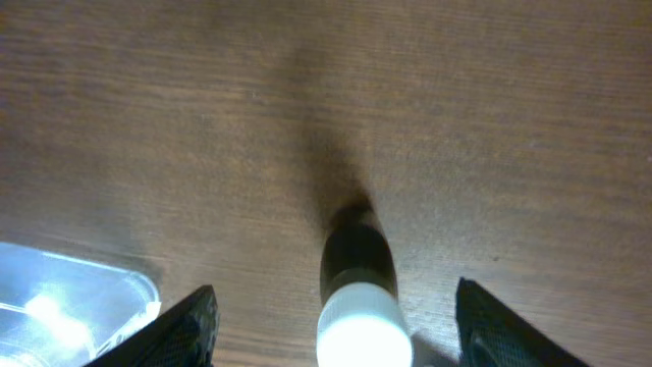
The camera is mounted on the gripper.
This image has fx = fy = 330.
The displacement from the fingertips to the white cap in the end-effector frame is 1.3 cm to the right, 1.6 cm down and 0.1 cm forward.
